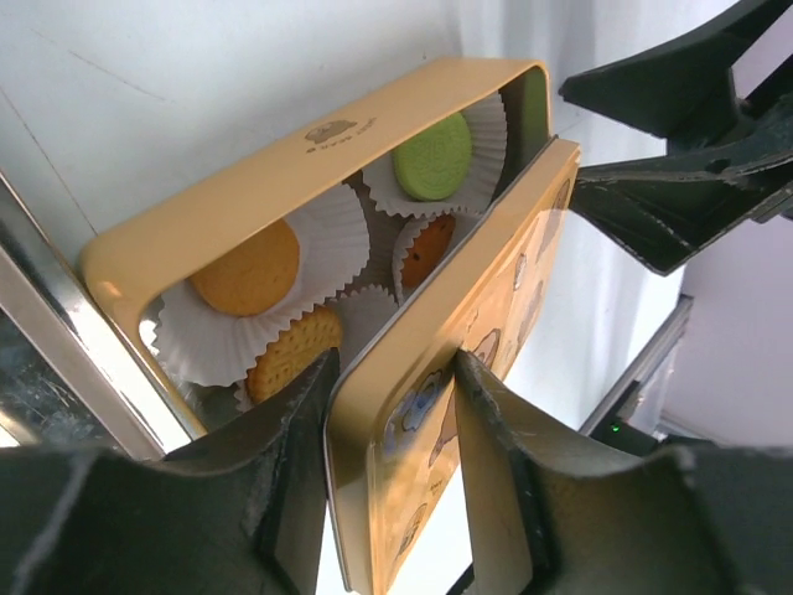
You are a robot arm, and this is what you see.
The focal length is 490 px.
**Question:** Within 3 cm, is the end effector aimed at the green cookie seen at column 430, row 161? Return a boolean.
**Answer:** true

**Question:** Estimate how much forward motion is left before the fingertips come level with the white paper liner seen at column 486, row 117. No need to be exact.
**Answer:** 14 cm along the approach axis.

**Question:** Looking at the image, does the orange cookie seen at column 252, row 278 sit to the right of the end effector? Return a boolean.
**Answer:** false

